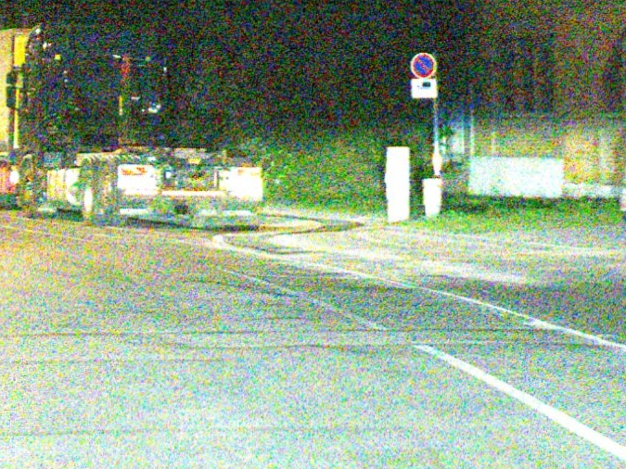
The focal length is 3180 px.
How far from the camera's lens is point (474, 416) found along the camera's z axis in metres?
17.3

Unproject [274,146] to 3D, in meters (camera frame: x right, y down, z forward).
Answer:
(-0.80, -1.83, 66.49)

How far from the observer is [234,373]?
20.2 meters

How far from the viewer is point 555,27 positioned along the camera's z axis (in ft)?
203

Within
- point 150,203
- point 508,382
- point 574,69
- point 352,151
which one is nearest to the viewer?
point 508,382

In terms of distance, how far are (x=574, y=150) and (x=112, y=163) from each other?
31.9 feet

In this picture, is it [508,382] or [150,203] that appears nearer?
[508,382]

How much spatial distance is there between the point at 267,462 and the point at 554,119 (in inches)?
1872

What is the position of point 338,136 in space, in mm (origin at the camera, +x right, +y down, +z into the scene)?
(515, -1985, 64691)

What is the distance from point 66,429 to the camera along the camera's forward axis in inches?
652

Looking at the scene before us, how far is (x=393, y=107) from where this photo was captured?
6183cm

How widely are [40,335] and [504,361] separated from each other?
444 cm

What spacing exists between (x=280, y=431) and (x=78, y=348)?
6601 mm

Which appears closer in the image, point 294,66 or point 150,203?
point 150,203

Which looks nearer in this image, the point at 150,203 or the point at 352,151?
the point at 150,203

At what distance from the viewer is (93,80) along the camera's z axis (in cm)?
5986

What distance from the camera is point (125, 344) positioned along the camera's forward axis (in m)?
23.0

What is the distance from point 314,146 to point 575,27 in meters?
7.18

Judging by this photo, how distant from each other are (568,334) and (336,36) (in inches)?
1523

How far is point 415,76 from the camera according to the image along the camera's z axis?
203ft

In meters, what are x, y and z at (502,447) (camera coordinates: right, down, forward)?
(0.93, 1.04, 15.64)

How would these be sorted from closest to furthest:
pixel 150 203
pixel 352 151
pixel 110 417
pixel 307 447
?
pixel 307 447
pixel 110 417
pixel 150 203
pixel 352 151

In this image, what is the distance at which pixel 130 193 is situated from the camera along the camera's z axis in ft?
180
